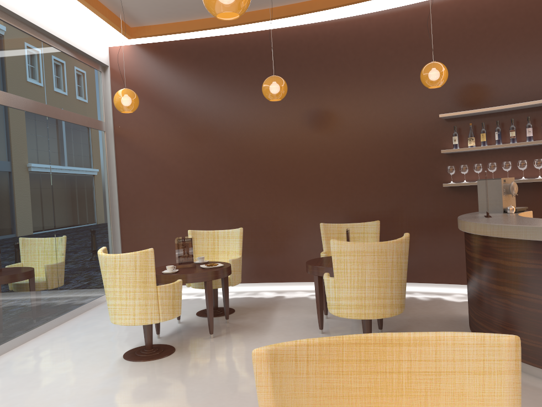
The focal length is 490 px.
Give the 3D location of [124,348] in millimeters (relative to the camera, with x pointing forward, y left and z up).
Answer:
(4792, 1436, -1417)

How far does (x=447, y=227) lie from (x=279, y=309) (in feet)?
7.98

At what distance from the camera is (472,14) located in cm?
607

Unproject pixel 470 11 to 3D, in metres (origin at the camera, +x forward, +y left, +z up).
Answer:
(6.08, -2.48, 2.39)

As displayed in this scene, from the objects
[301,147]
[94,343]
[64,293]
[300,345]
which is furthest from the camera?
[301,147]

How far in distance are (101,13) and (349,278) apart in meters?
4.74

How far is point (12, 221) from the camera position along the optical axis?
510 cm

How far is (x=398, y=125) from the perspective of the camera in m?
6.61

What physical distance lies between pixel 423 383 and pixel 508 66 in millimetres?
5454

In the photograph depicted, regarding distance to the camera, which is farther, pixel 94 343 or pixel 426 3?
pixel 426 3

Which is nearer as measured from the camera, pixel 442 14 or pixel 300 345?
pixel 300 345

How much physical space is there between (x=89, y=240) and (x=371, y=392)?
5.93 m

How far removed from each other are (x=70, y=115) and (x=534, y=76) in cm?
573

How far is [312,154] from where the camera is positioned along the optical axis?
7.03 metres

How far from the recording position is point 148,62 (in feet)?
24.3

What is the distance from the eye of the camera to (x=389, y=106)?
262 inches

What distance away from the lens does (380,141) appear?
671 centimetres

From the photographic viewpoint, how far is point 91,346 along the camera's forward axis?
4.93 meters

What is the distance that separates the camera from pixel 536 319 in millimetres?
3459

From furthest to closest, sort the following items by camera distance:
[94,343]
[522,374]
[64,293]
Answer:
[64,293] > [94,343] > [522,374]

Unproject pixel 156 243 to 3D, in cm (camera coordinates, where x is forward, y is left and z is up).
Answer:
(749, 175, -61)

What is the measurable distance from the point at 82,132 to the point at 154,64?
1.57 metres
